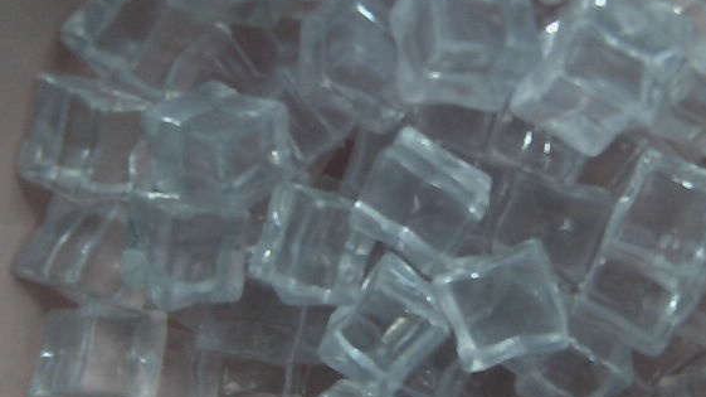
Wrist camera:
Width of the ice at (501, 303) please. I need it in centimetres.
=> 2.7 centimetres.
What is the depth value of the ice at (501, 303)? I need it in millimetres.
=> 140 millimetres.
